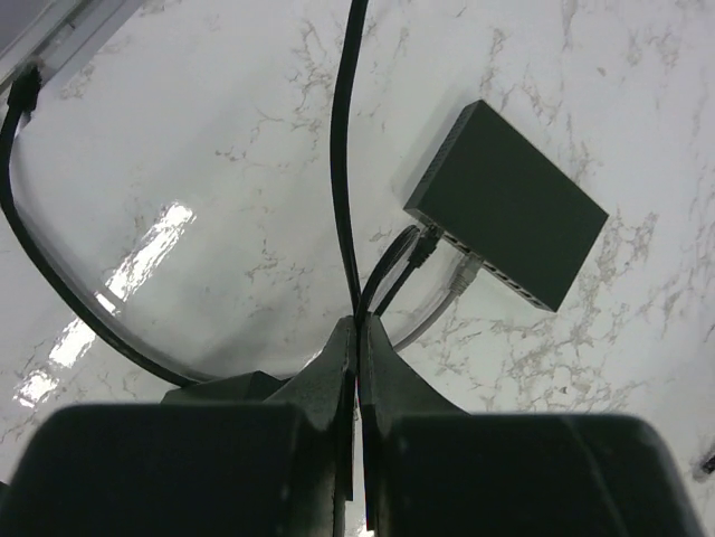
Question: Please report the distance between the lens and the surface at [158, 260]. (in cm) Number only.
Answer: 28.9

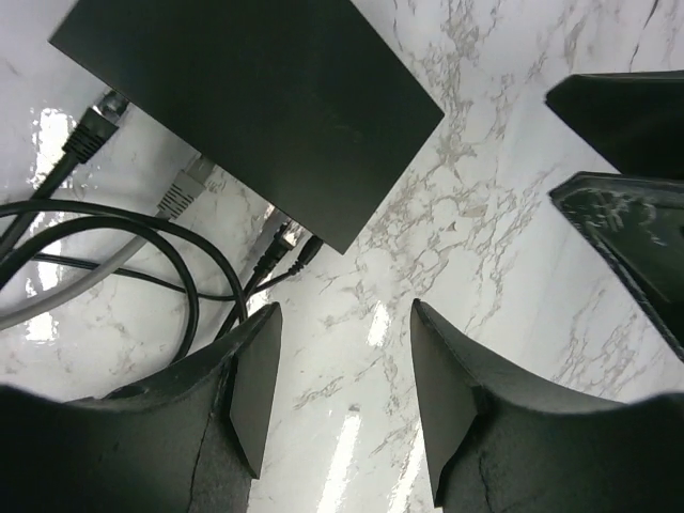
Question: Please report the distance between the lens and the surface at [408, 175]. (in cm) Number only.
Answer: 26.9

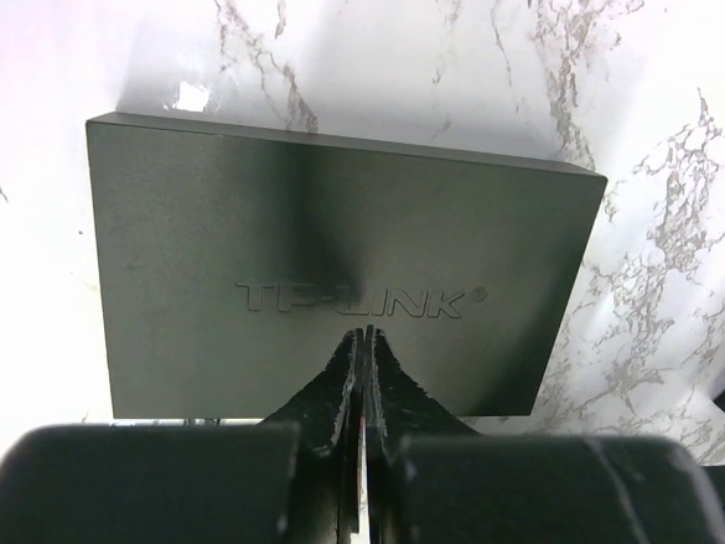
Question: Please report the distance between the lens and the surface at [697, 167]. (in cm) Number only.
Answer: 19.2

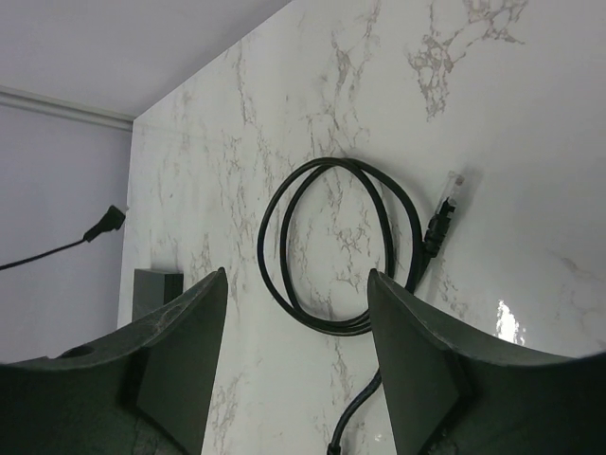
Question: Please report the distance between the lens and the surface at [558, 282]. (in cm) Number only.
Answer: 15.7

